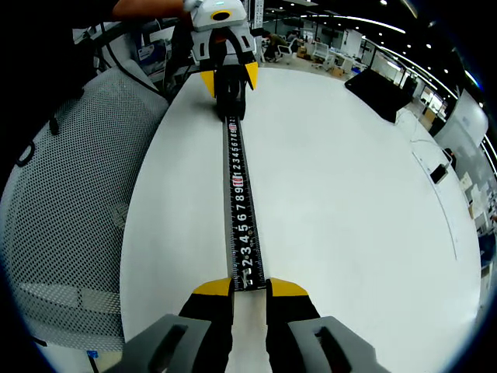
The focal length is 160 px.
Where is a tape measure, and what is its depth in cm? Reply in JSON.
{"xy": [247, 271], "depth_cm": 11.9}
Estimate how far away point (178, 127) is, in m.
0.235
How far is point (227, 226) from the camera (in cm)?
15.0
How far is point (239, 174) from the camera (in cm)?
17.7
